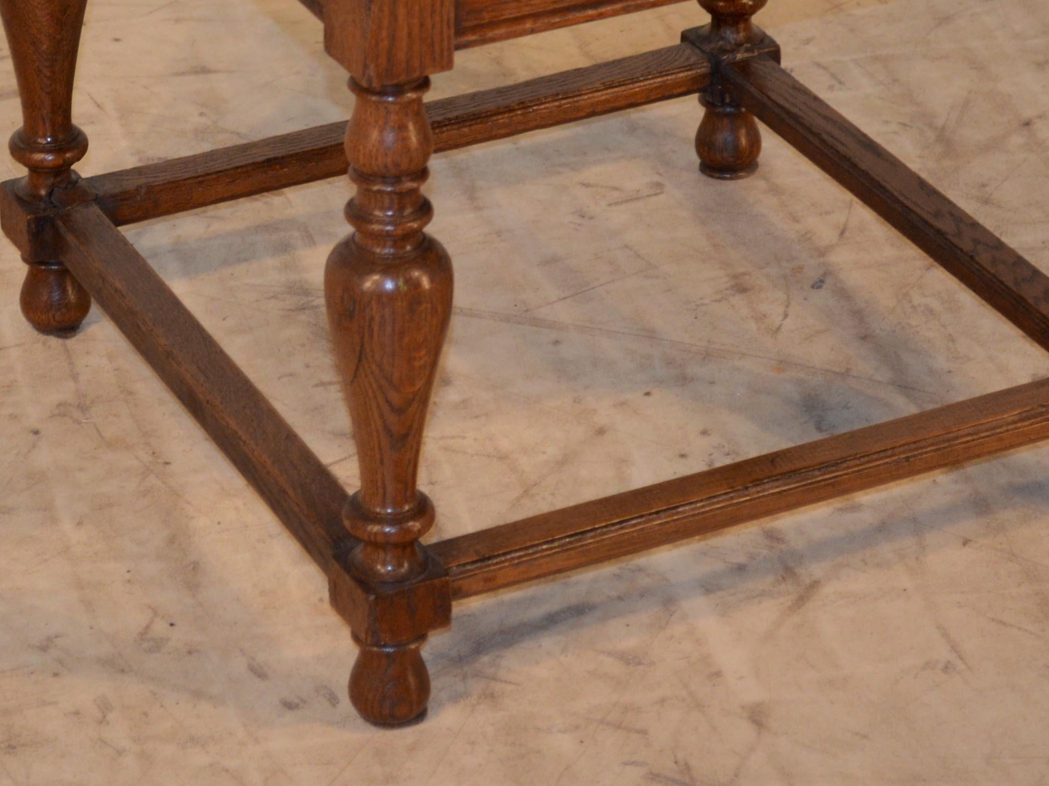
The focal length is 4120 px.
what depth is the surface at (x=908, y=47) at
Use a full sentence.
In this image, the depth of the surface at (x=908, y=47) is roughly 2.65 meters.

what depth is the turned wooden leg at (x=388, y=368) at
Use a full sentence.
In this image, the depth of the turned wooden leg at (x=388, y=368) is roughly 1.91 meters.

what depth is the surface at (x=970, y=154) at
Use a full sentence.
In this image, the depth of the surface at (x=970, y=154) is roughly 2.51 meters.

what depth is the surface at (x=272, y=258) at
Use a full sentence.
In this image, the depth of the surface at (x=272, y=258) is roughly 2.41 meters.

